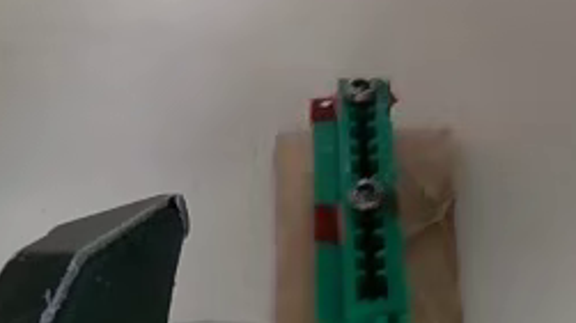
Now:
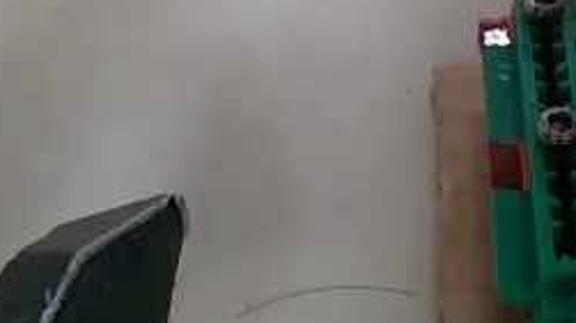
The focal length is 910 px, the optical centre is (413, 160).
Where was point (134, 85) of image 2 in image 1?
[15, 149]
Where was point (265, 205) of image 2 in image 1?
hidden
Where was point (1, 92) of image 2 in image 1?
out of view
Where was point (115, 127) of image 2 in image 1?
out of view
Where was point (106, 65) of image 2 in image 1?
out of view
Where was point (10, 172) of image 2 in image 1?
out of view
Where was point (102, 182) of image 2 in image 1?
out of view
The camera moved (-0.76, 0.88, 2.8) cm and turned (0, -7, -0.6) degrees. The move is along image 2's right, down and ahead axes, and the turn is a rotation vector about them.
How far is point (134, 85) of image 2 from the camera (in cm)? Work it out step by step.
Match in image 1: (15, 149)
Lens distortion: small
With the camera's turn undone = (15, 149) rotated by (0, 7, 0.6) degrees = (141, 146)
Parallax in y = 146 − 85 = 61 px
Pixels from centre = 146 − 160 = -14 px
Depth = (focal length × move down − pixels from centre × move ahead) ÷ parallax = (910 × 0.88 − (-14) × 2.8) ÷ 61 = (800.8 − (-39.2)) ÷ 61 = 840 ÷ 61 = 13.8 cm
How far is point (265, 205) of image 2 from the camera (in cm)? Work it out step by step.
Match in image 1: hidden, so can't triangulate
Depth by eye ≈ 12.0 cm
